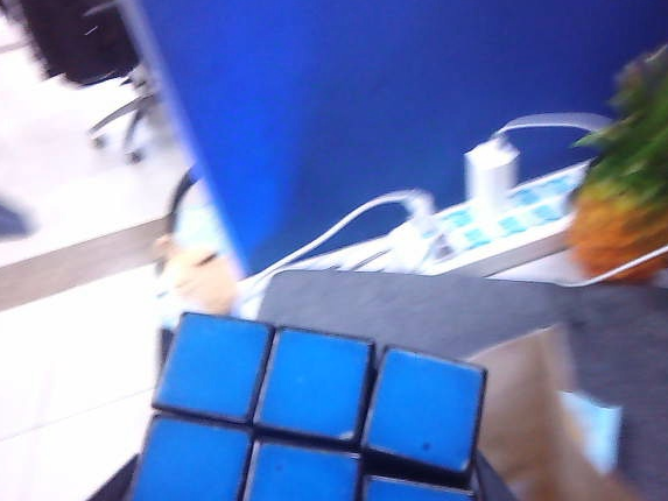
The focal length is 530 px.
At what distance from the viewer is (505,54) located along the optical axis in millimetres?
519

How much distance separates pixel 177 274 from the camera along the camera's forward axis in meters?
0.698

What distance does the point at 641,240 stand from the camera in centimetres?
47.1

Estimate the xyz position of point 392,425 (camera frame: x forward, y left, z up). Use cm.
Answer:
(8.8, -1.0, -2.9)

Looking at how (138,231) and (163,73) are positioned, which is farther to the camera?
(138,231)

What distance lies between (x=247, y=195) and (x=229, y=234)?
51mm

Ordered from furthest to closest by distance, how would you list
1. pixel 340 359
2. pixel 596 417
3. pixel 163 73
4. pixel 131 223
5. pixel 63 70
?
pixel 131 223 → pixel 63 70 → pixel 163 73 → pixel 596 417 → pixel 340 359

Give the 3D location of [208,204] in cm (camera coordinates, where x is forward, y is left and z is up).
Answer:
(53.9, 12.6, 4.6)

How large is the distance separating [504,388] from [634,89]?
34.3cm

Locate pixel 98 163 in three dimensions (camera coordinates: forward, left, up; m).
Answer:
(2.256, 0.975, 0.360)

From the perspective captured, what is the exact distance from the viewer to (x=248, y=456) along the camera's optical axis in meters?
0.089

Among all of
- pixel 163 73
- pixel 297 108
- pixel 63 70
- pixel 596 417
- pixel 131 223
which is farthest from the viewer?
pixel 131 223

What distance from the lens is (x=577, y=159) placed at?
0.632m

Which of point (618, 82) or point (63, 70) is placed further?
point (63, 70)

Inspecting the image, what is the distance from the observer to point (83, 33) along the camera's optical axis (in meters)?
1.438

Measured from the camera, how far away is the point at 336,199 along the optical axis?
1.880ft

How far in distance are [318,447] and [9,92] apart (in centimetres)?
352.1

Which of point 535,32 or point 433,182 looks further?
point 433,182

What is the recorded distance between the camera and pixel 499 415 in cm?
19.5

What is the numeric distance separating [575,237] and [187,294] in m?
0.452

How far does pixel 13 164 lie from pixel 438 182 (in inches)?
93.11

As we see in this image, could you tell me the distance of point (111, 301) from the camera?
1.717 m

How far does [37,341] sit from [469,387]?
71.64 inches
